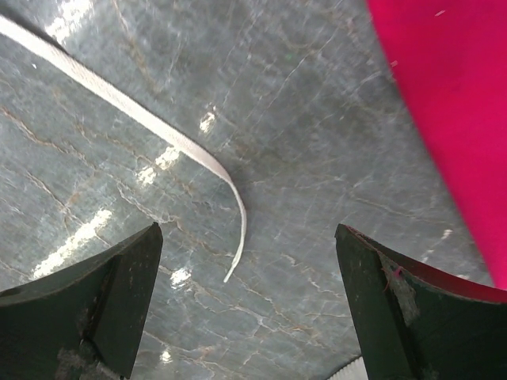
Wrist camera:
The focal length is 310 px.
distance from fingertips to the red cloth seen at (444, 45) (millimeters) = 126
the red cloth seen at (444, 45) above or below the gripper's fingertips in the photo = above
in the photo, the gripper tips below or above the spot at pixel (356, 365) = above
